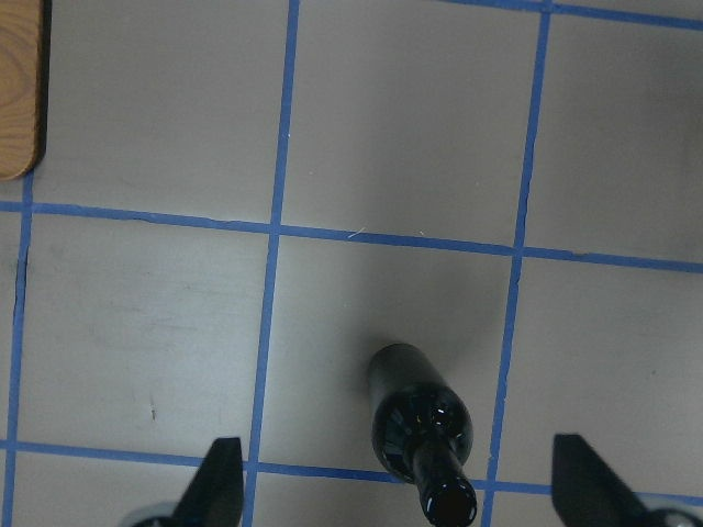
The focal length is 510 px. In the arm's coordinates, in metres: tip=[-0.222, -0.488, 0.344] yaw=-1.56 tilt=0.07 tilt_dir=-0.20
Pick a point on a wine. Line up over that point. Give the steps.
Wine: at (423, 433)
Where the gripper would land: (362, 310)
Offset right in the image: about 0.033 m
Offset up in the image: about -0.058 m
Image right, in the arm's axes = (cos(yaw), sin(yaw)) = (cos(-1.56), sin(-1.56)) = (0.011, -1.000)
Image up, in the arm's axes = (-sin(yaw), cos(yaw)) = (1.000, 0.011)
Move = offset right * image right + offset up * image up = 0.033 * (0.011, -1.000) + (-0.058) * (1.000, 0.011) = (-0.058, -0.034) m
Goal = tip + move = (-0.222, -0.488) + (-0.058, -0.034) = (-0.280, -0.522) m
Length of the move = sqrt((-0.058)^2 + (-0.034)^2) = 0.067 m
Already lined up (within 0.02 m)? 0.067 >= 0.02, so no
